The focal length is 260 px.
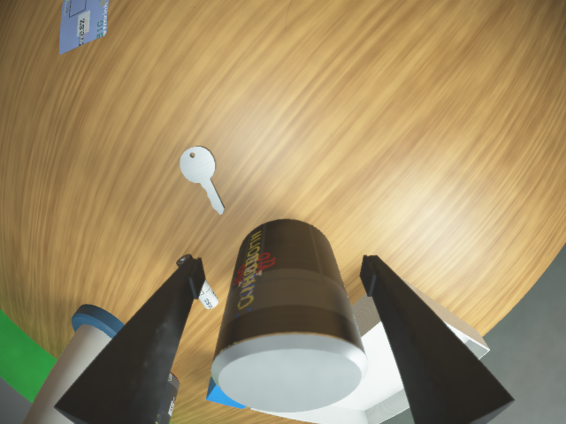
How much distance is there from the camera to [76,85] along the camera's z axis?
0.448 ft

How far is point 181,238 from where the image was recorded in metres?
0.190

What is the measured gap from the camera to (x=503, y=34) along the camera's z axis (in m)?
0.120

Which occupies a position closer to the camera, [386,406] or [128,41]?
[128,41]

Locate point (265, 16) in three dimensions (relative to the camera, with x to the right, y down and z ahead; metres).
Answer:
(-0.010, -0.124, 0.129)

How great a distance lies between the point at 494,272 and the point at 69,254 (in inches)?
18.38

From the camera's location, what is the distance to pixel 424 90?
147 millimetres

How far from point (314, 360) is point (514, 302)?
0.365m

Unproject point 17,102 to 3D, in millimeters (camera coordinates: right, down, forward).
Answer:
(-256, -107, 132)

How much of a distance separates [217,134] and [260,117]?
30 mm

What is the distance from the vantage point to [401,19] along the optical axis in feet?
0.417

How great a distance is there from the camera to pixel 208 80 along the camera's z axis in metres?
0.145

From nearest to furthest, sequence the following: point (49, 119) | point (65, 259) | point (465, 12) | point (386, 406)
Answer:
point (465, 12)
point (49, 119)
point (65, 259)
point (386, 406)

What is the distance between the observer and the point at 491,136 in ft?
0.519

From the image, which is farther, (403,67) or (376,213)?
(376,213)

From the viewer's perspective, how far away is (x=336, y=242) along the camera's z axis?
19.3 cm

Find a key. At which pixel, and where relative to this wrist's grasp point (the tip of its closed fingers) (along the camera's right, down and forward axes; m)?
(202, 172), offset (-0.055, -0.058, 0.025)

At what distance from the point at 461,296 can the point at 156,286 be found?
1.046 feet

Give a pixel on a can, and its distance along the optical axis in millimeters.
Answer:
(287, 323), 91 millimeters
